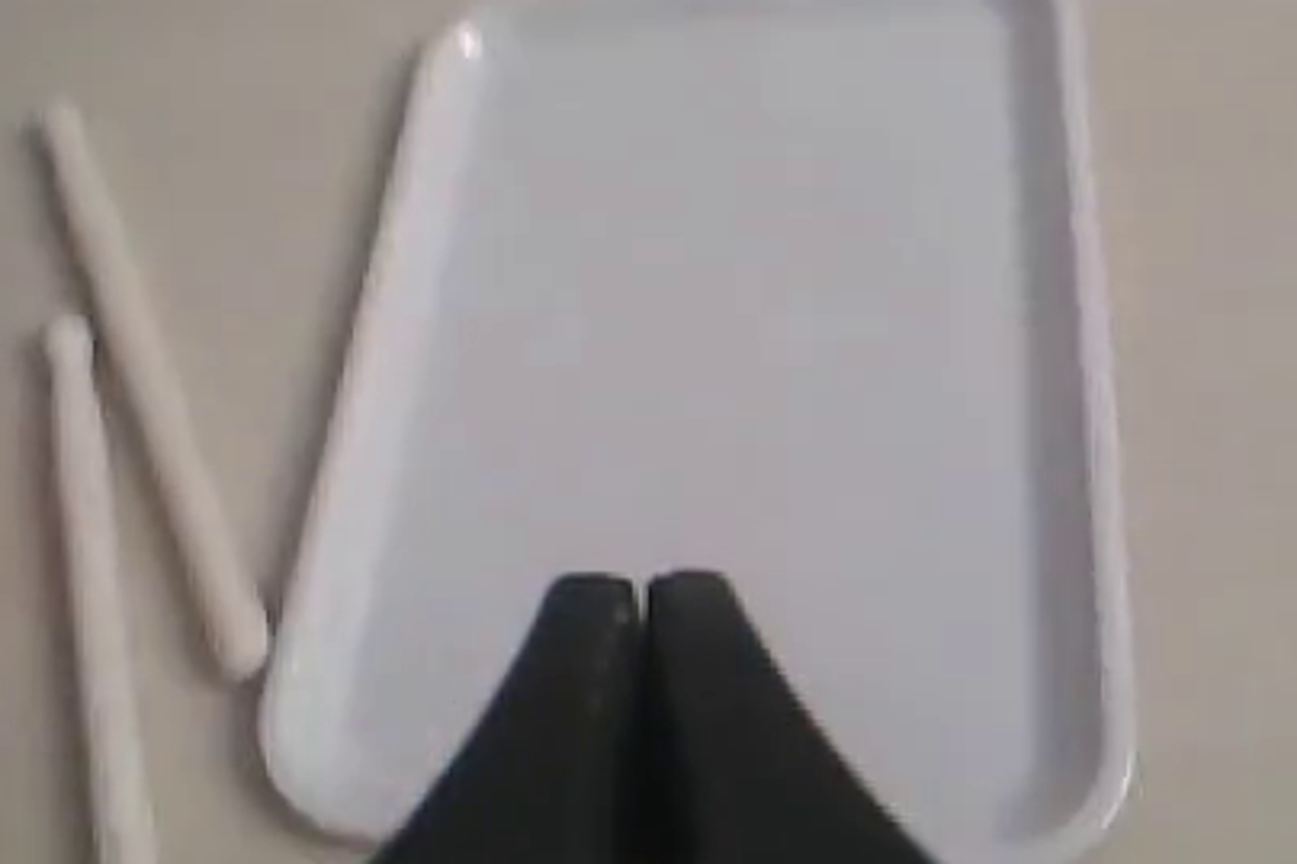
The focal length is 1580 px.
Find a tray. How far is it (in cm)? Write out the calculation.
Pixel: (736, 290)
Endpoints: (346, 374), (1111, 425)
Span in pixels = √((1111 − 346)² + (425 − 374)²) = 767 px
True span ≈ 20.7 cm
Distance = focal length × true span / span in pixels = 1580 × 20.7 / 767 = 42.6 cm
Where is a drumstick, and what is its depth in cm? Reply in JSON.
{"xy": [223, 589], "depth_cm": 41.8}
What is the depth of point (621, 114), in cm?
48.4
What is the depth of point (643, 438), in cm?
40.9
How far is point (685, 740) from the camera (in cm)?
9.1
